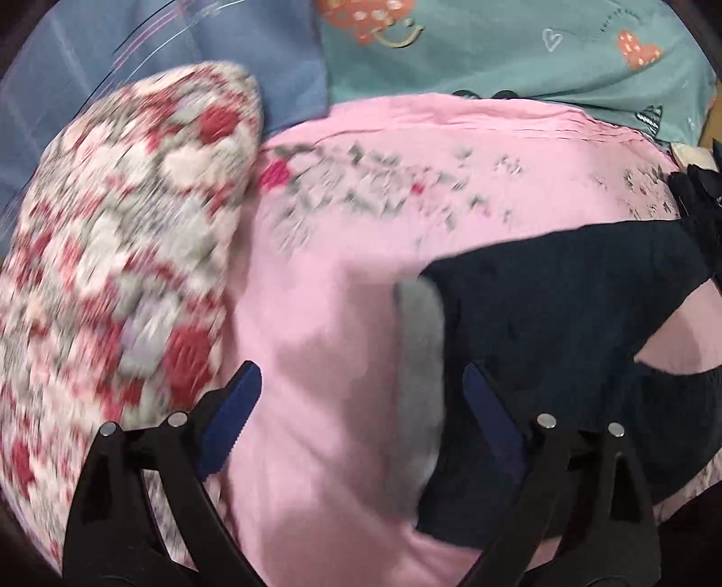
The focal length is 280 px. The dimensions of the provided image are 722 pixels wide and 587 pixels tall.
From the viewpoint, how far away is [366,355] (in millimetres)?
241

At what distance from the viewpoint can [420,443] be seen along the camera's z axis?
16.7 centimetres

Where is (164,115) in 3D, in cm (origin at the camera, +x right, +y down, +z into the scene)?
(-23.5, -20.6, 22.2)

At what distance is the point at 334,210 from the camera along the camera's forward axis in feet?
1.060

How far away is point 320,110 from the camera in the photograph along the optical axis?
0.363 m

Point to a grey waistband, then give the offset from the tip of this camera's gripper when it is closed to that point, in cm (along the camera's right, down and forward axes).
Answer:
(420, 361), offset (4.5, 2.0, 6.9)

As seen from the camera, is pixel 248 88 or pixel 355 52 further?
pixel 355 52

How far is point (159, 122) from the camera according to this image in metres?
0.218

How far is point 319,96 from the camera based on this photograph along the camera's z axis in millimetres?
358

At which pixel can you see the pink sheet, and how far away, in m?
(342,253), 0.295 m

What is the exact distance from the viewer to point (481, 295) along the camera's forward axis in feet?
0.729

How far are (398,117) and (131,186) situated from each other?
0.380 m

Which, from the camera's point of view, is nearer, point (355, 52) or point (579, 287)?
point (579, 287)

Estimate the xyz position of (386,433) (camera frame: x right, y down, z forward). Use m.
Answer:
(0.021, 0.120, 0.207)

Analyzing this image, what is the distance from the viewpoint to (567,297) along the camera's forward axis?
0.702 feet

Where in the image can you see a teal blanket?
(496, 53)

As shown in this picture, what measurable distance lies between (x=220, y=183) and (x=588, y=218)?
0.464 meters

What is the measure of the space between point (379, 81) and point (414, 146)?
17.7cm

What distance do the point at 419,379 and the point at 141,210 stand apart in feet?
0.935

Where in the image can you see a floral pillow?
[117,253]

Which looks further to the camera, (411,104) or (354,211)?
(411,104)
